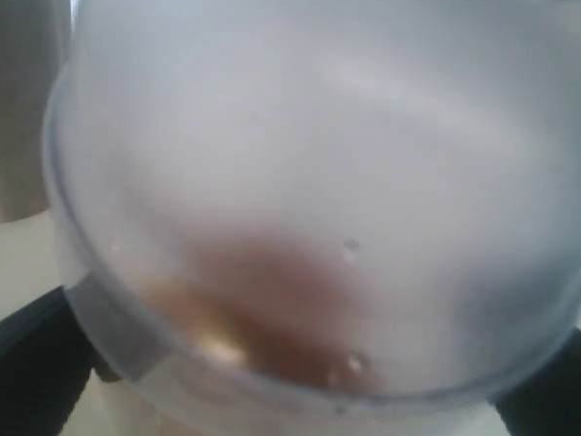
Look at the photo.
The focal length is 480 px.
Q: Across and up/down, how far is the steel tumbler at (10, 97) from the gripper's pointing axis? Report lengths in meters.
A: You'd move 0.096 meters left and 0.040 meters up.
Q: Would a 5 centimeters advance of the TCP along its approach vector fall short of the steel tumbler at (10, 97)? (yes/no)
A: yes
